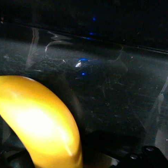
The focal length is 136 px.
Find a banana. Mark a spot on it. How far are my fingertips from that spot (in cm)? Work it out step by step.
Where the fingertips would meet: pixel (69, 136), depth ≈ 16.4 cm
Banana: pixel (41, 122), depth ≈ 8.8 cm
Ahead = object depth − fingertip depth = 8.8 − 16.4 = -7.6 cm
Right of the fingertips ≈ -1.3 cm
Down from the fingertips ≈ -3.8 cm
Total distance = √(ahead² + right² + down²) = √((-7.6)² + (-1.3)² + (-3.8)²) = 8.6 cm
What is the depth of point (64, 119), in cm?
9.2
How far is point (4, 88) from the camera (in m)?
0.093
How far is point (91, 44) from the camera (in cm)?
10.7
